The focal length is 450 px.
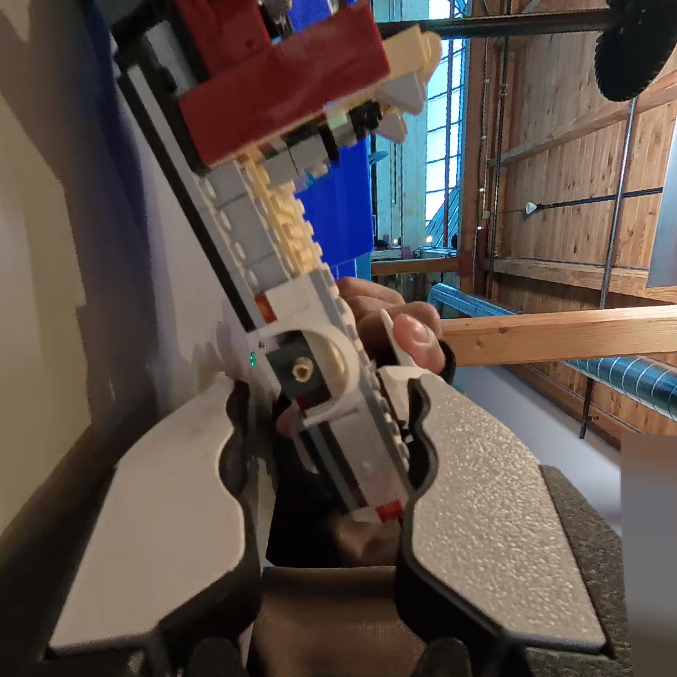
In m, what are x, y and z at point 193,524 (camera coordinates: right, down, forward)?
(-0.025, 0.033, 0.073)

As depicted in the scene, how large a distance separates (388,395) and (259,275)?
0.07 meters

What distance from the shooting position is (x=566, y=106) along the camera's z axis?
4.89 metres

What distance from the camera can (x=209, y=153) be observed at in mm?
111

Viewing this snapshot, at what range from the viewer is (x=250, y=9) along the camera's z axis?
10.5 cm

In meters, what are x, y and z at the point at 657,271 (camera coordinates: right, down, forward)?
(1.426, -0.267, 2.106)

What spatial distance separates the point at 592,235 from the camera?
175.11 inches

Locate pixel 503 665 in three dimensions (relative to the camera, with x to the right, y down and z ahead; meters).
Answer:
(0.023, 0.046, 0.056)

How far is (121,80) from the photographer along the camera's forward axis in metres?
0.11

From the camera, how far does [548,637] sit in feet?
0.18

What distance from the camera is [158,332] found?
0.525 ft

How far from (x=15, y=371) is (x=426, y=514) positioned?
81 millimetres

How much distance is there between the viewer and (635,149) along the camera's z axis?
12.692 feet

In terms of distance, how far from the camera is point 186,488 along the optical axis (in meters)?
0.08
